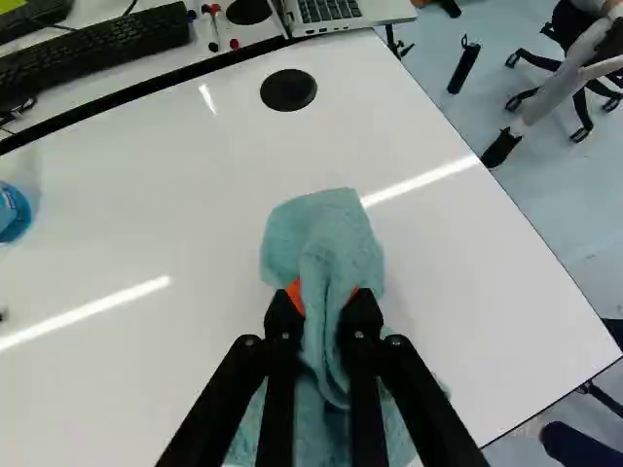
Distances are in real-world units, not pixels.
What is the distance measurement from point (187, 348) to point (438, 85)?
1.806 m

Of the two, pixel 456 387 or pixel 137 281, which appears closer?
pixel 456 387

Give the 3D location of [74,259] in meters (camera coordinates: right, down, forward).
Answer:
(-0.312, 0.022, 0.289)

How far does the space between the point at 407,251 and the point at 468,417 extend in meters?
0.176

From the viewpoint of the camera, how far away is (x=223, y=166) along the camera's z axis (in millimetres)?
327

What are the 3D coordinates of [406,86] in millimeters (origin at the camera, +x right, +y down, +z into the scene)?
(135, -245, 363)

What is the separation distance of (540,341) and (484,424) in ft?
0.352

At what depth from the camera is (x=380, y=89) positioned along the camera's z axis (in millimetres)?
362

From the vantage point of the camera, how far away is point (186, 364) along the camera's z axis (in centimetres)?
24.5

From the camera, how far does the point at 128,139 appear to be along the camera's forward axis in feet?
1.139

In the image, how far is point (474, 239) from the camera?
0.924ft

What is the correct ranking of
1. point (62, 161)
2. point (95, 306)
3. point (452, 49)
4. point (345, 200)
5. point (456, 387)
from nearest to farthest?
point (345, 200)
point (456, 387)
point (95, 306)
point (62, 161)
point (452, 49)

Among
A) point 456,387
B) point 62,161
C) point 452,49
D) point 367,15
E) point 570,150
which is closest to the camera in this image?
point 456,387

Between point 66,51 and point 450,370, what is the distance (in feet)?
2.418

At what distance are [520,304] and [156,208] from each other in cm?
45.9

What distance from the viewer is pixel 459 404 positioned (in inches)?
8.96

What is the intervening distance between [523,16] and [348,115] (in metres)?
2.404

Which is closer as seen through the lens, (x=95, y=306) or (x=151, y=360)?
(x=151, y=360)

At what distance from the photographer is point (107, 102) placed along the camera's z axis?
14.59 inches

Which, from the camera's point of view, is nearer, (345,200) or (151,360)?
(345,200)

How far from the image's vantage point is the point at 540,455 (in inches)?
32.21

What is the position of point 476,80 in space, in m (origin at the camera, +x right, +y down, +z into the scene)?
(0.966, -1.001, 1.415)

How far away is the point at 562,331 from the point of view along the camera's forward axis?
0.245 metres
